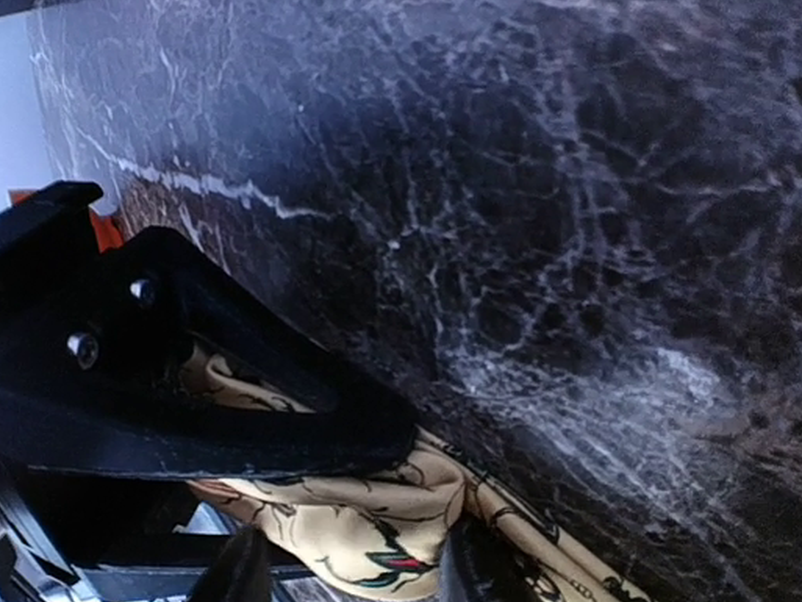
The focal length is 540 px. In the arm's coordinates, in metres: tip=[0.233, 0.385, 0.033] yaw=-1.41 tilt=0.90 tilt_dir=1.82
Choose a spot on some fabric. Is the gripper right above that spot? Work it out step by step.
Fabric: at (369, 533)
Going straight down, the gripper lands at: (436, 491)
Offset right in the image ~ 0.002 m
Offset up in the image ~ 0.004 m
Image right, in the arm's axes = (cos(yaw), sin(yaw)) = (cos(-1.41), sin(-1.41)) = (0.160, -0.987)
Image up, in the arm's axes = (-sin(yaw), cos(yaw)) = (0.987, 0.160)
Move = offset right * image right + offset up * image up = 0.002 * (0.160, -0.987) + 0.004 * (0.987, 0.160) = (0.004, -0.001) m
New position = tip + move = (0.233, 0.385) + (0.004, -0.001) = (0.237, 0.384) m
Length of the move = sqrt(0.004**2 + (-0.001)**2) = 0.004 m
Lined up (within 0.02 m)? 0.004 < 0.02, so yes
